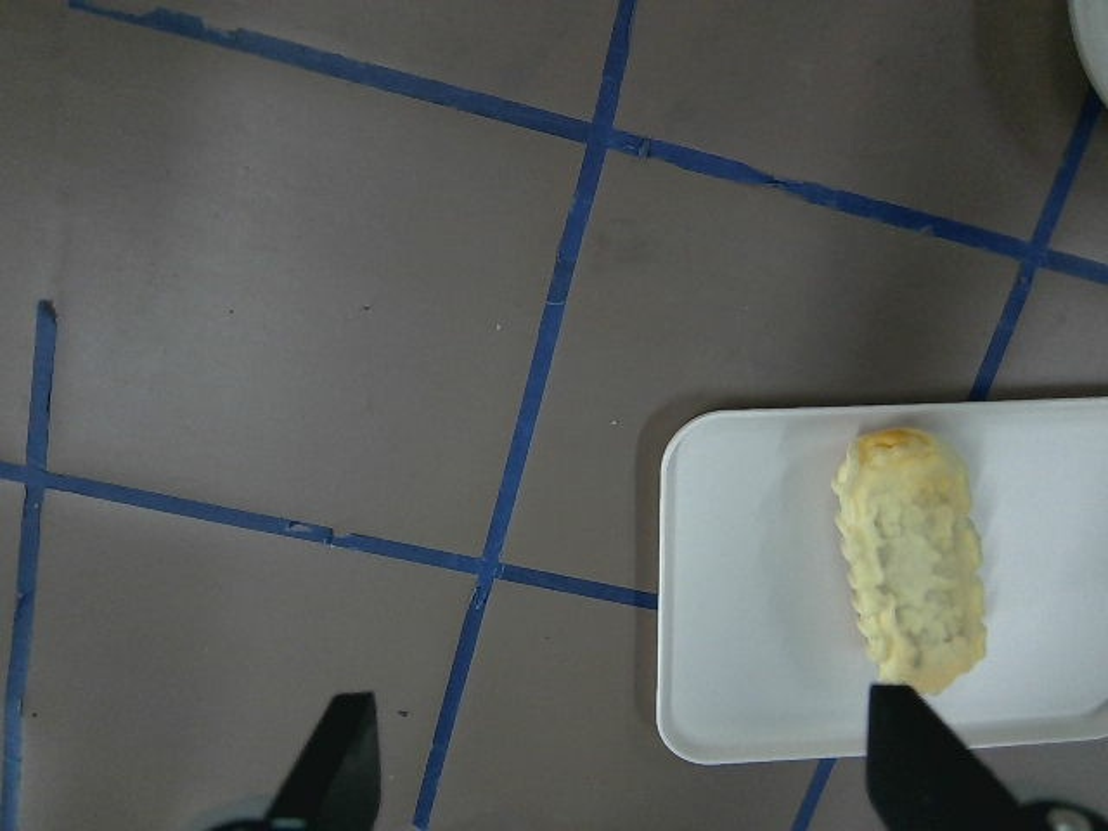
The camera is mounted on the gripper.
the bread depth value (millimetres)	406
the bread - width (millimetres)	65
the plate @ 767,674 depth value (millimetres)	474
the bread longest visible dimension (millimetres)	146
